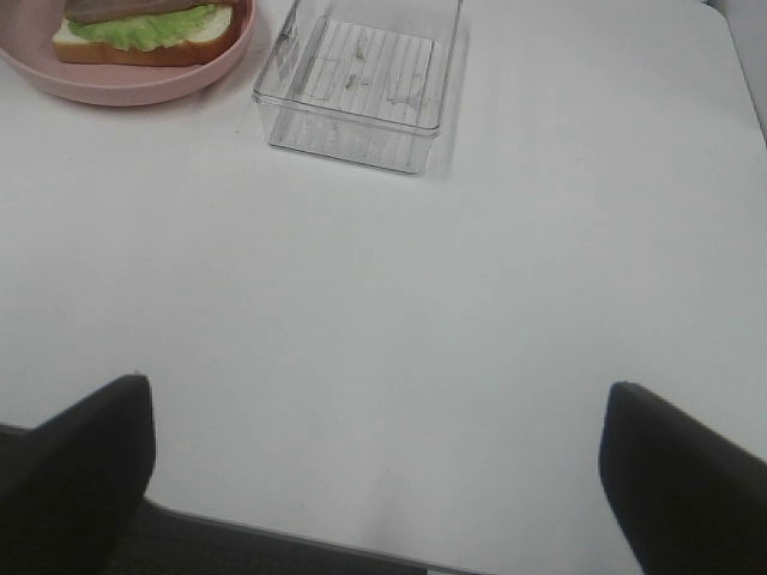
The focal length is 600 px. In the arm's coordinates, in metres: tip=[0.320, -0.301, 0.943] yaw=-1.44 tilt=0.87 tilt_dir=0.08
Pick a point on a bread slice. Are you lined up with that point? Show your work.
Bread slice: at (209, 42)
Spot straight below the gripper: (348, 528)
Offset right in the picture ≈ -0.117 m
Offset up in the picture ≈ 0.350 m
Picture right, in the arm's axes = (cos(yaw), sin(yaw)) = (cos(-1.44), sin(-1.44)) = (0.130, -0.991)
Picture up, in the arm's axes = (-sin(yaw), cos(yaw)) = (0.991, 0.130)
Move = offset right · picture right + offset up · picture up = -0.117 · (0.130, -0.991) + 0.350 · (0.991, 0.130) = (0.332, 0.161) m
New position = tip + move = (0.320, -0.301) + (0.332, 0.161) = (0.652, -0.140) m
Length of the move = √(0.332² + 0.161²) = 0.369 m
Lined up (within 0.02 m)? 0.369 ≥ 0.02, so no
